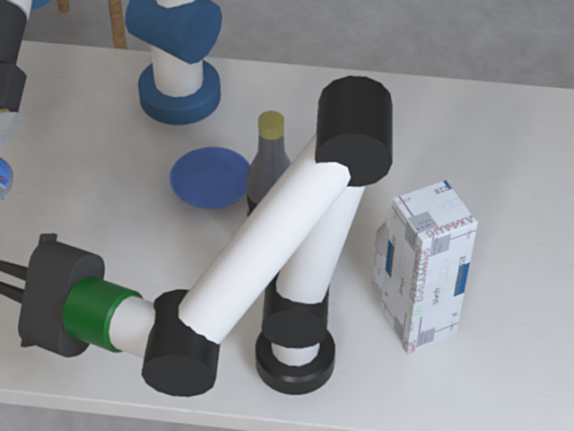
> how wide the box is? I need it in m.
0.10 meters
